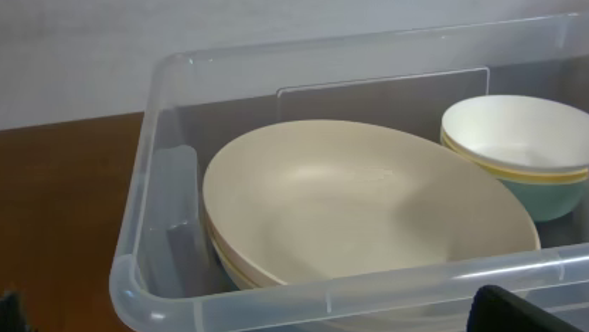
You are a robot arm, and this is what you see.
Which way is the white bowl at [340, 199], left or right of the gripper jaws? Answer in a sentence.
With respect to the fingers, the white bowl at [340, 199] is located on the right.
how far ahead along the gripper direction is the white bowl at [340, 199]
Answer in a sentence.
The gripper's remaining advance to be level with the white bowl at [340, 199] is 23.8 centimeters.
